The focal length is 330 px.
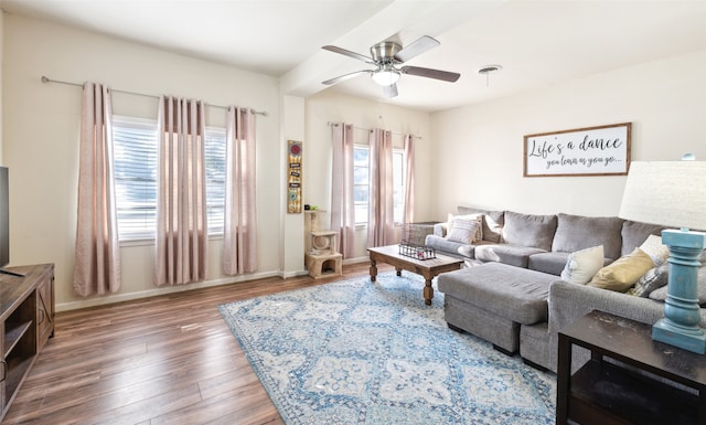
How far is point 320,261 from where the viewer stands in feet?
14.3

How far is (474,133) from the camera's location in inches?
211

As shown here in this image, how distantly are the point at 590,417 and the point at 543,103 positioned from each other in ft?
13.9

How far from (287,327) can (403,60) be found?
2.42 metres

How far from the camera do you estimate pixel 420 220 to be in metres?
6.09

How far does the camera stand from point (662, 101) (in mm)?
3521

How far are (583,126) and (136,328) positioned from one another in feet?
17.7

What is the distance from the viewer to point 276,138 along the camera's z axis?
14.3 feet

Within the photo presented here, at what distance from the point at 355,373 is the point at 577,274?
1570 millimetres

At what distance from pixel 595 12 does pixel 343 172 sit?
326 cm

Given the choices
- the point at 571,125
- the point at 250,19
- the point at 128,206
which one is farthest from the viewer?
the point at 571,125

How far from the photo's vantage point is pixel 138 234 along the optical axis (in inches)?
137

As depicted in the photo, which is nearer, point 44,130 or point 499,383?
point 499,383

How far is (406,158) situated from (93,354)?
480 centimetres

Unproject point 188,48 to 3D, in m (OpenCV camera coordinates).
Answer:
(-1.74, -1.73, 3.42)

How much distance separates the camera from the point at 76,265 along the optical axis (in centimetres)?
312

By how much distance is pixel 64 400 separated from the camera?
1.87 m

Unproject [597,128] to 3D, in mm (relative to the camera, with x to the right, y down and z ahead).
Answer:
(2995, -1028, 3988)

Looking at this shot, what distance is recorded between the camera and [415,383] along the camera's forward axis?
6.66 feet

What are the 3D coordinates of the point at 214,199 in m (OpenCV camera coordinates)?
(-1.68, -0.16, 3.94)

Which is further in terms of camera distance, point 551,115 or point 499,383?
point 551,115

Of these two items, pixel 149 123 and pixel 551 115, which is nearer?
pixel 149 123

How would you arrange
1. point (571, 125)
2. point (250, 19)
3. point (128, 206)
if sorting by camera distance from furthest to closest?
point (571, 125), point (128, 206), point (250, 19)
